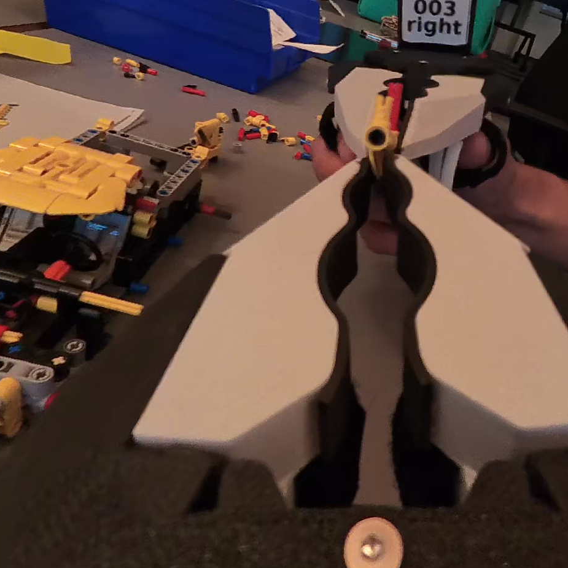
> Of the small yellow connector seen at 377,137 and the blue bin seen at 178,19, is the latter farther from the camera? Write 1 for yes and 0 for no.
1
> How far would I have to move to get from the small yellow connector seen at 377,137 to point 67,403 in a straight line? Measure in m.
0.092
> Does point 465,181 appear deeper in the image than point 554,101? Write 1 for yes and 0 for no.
0
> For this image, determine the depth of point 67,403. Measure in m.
0.079
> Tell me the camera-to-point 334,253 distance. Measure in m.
0.097
